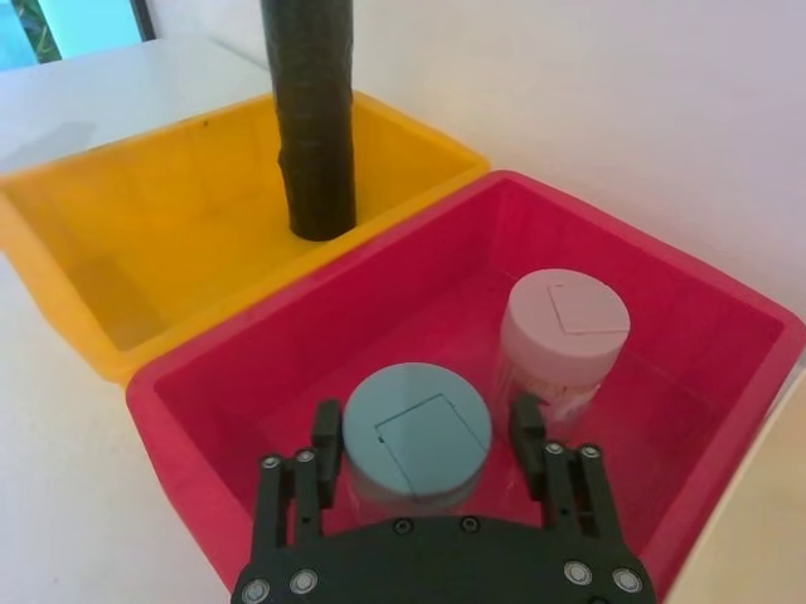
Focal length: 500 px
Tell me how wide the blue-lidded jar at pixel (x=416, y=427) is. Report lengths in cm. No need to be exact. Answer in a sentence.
Measured across, the blue-lidded jar at pixel (x=416, y=427) comes to 5 centimeters.

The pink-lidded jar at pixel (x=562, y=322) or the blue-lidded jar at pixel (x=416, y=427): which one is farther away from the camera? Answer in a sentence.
Of the pink-lidded jar at pixel (x=562, y=322) and the blue-lidded jar at pixel (x=416, y=427), the camera is farther from the pink-lidded jar.

